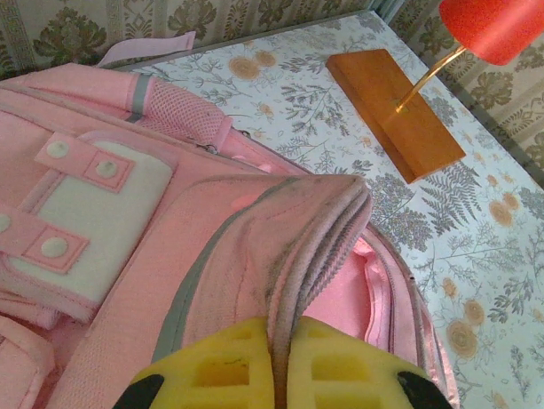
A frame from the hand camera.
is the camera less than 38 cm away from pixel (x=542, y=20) yes
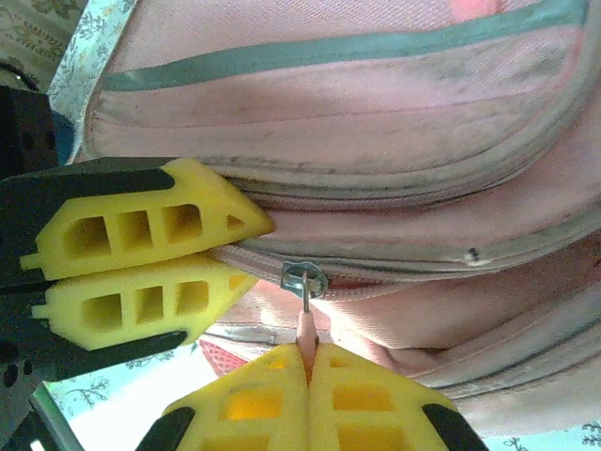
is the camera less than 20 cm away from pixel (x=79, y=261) yes
